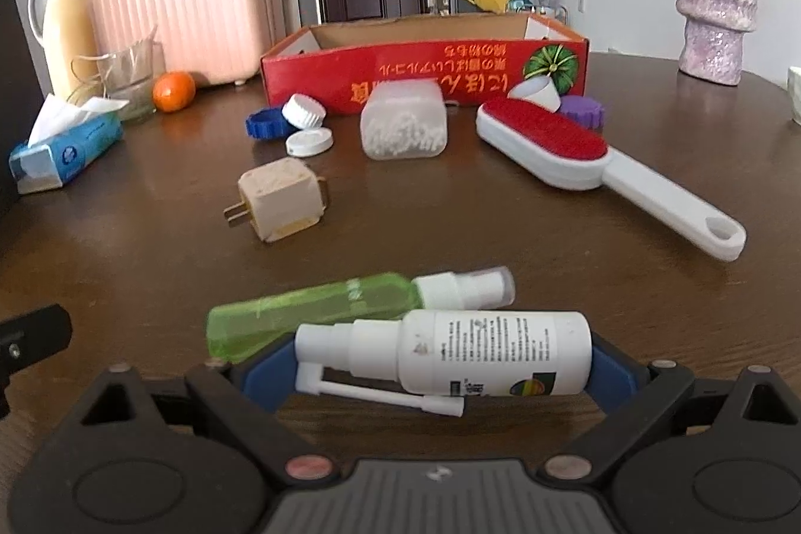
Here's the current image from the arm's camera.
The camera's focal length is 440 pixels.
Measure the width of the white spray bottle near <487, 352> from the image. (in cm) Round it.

around 3 centimetres

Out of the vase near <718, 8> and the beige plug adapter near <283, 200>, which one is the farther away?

the vase

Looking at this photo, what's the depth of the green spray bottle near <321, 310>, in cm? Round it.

around 17 centimetres

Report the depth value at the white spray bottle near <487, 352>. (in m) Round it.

around 0.12 metres

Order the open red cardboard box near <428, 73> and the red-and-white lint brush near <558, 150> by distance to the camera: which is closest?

the red-and-white lint brush

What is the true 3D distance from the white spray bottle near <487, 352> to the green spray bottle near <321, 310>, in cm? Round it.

around 8 centimetres

